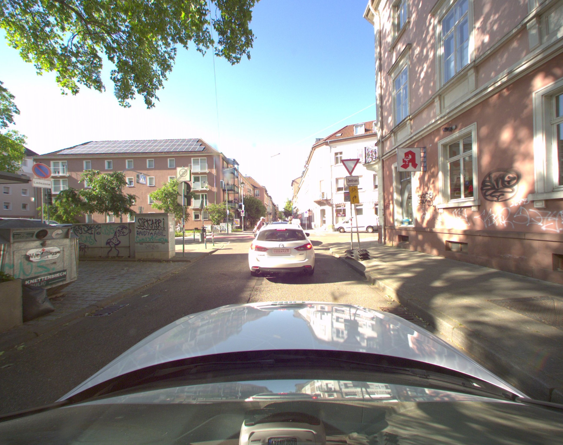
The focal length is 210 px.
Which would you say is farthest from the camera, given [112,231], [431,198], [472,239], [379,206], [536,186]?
[379,206]

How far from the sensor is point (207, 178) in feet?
109

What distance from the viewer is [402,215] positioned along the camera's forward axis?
9.38 m

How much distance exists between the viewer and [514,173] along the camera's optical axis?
14.9 ft

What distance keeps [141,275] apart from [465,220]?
941 centimetres

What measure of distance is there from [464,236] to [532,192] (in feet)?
6.10

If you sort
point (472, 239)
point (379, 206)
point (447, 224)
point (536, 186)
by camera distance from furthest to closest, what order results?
point (379, 206)
point (447, 224)
point (472, 239)
point (536, 186)

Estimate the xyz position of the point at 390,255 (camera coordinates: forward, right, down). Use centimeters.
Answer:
(752, 375, 121)

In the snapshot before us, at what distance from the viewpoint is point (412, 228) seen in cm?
810

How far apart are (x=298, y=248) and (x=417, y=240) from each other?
205 inches

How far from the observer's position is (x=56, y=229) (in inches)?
170

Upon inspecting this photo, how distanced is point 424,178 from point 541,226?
3.72m

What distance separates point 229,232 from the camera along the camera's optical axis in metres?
29.6

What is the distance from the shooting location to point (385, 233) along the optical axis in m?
10.3

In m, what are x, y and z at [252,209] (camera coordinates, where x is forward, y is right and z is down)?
(42.77, -6.63, -2.34)

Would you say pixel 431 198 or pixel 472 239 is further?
pixel 431 198

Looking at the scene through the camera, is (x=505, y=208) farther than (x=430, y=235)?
No

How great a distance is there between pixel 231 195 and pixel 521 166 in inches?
1518

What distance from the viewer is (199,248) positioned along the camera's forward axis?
11.8 metres

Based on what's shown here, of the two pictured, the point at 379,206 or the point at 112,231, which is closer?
the point at 112,231

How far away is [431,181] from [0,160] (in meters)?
26.8

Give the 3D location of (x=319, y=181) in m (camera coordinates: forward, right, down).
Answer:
(30.54, 4.91, -5.73)

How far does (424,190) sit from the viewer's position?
7450 millimetres
